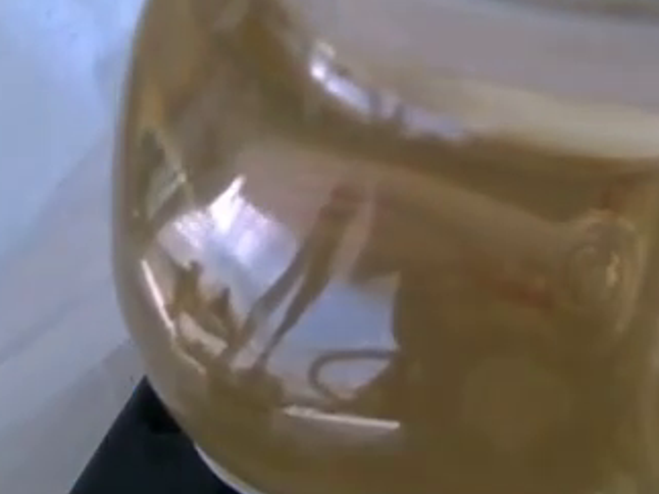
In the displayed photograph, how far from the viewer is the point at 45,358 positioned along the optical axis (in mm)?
177

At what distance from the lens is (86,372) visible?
0.171 metres

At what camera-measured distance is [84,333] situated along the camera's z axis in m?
0.176

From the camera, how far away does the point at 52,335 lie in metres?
0.180

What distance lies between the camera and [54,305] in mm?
184

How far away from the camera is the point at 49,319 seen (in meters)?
0.182

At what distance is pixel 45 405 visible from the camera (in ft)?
0.558
